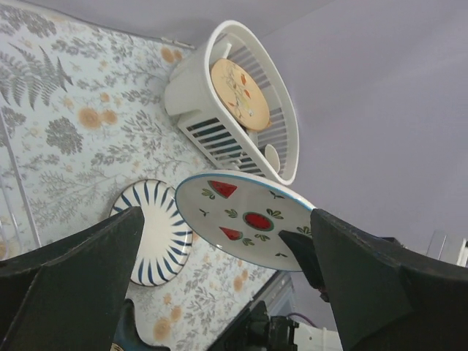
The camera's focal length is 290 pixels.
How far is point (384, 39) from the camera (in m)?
0.708
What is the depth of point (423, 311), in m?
0.063
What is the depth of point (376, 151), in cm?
76.2
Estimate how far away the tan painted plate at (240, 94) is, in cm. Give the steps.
Actual size ≈ 19.4 cm
Edges: (216, 61), (264, 128)
Size in pixels = sqrt((264 - 216)^2 + (128 - 61)^2) = 82 px
Depth = focal length * actual size / size in pixels = 290 * 19.4 / 82 = 68.6 cm
